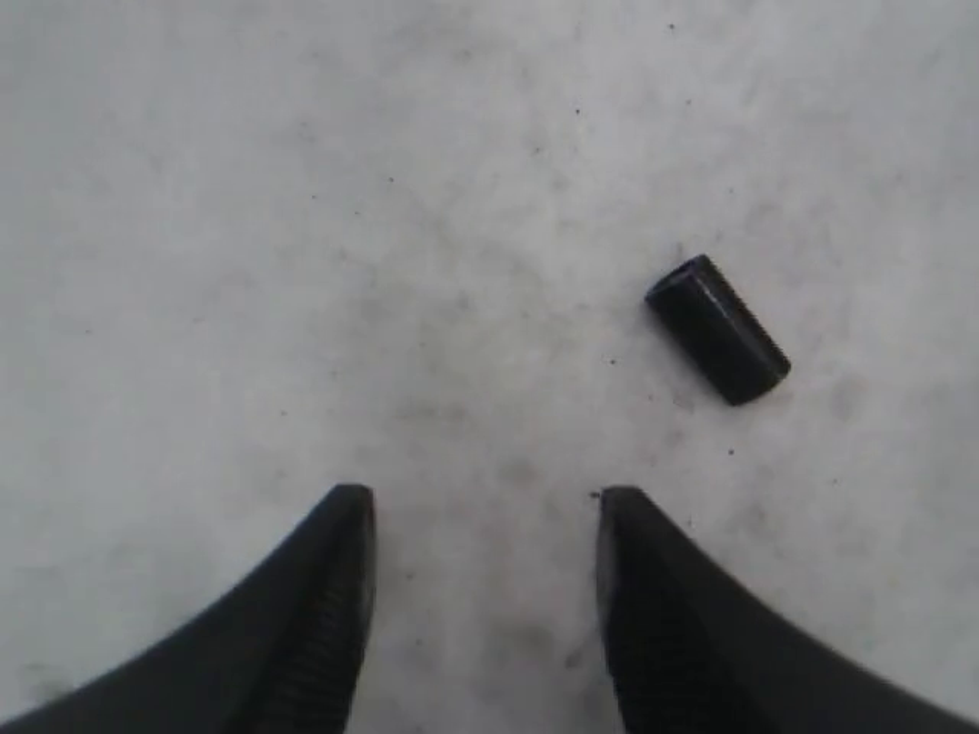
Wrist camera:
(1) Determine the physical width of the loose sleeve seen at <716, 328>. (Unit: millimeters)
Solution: Best guess: 18 mm.
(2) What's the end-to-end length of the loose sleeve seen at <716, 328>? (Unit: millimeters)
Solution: around 36 mm
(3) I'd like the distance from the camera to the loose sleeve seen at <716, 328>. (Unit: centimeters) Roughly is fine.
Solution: Its depth is about 18 cm.
